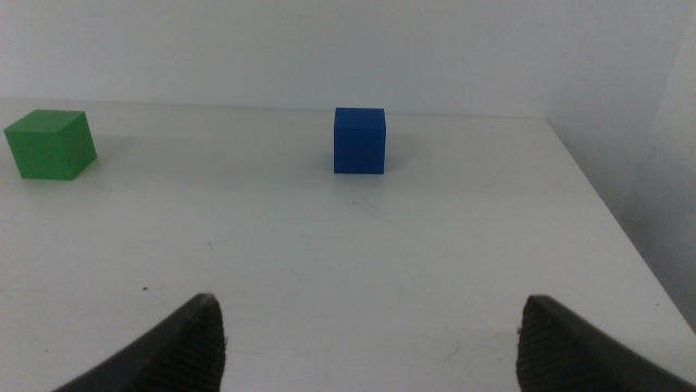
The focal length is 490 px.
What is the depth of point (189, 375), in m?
0.096
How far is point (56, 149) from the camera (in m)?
0.459
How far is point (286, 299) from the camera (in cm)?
33.9
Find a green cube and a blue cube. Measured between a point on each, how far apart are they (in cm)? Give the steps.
Green cube: at (50, 143), depth ≈ 45.6 cm
Blue cube: at (359, 139), depth ≈ 47.3 cm
Gap in the image plane ≈ 28.6 cm
Depth gap = 47.3 - 45.6 = 1.7 cm
Distance = sqrt(gap in the image plane^2 + depth gap^2) = sqrt(28.6^2 + 1.7^2) = 28.7 cm
